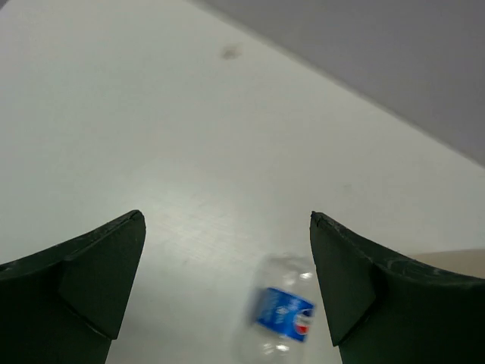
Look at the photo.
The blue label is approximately 0.053 metres in width.
